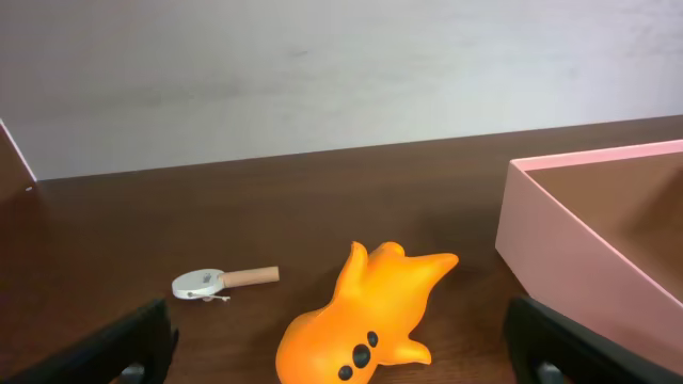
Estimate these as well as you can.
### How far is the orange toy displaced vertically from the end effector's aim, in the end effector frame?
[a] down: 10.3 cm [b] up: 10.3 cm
a

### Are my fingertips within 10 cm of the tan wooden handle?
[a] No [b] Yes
a

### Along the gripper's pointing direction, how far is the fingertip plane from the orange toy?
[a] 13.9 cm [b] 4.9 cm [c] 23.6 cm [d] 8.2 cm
d

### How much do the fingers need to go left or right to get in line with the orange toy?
Right: 0.2 cm.

